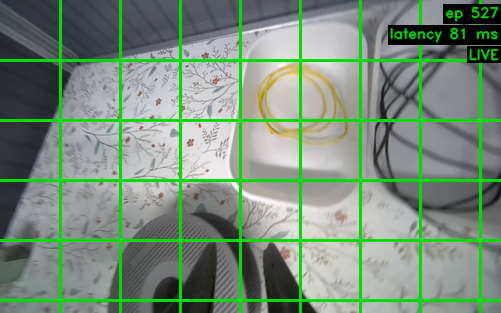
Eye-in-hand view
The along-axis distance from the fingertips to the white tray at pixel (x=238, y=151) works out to 17.0 cm.
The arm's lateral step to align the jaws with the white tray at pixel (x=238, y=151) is 0.2 cm to the left.
